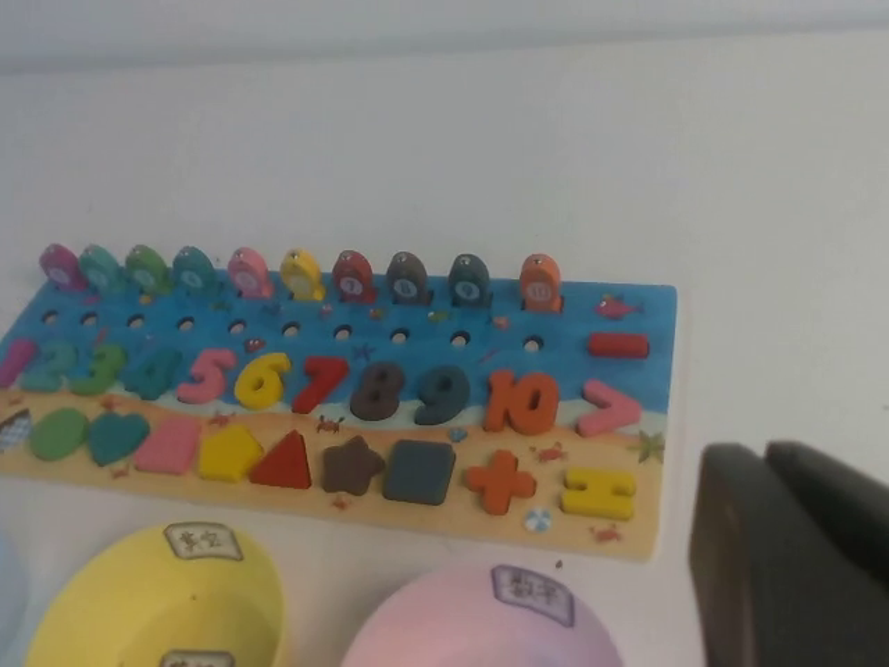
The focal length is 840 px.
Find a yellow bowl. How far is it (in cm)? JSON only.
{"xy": [154, 599], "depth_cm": 42.3}
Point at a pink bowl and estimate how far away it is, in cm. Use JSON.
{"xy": [486, 632], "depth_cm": 38.4}
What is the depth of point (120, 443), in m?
0.51
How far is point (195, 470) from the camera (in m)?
0.49
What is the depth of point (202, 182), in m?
0.69
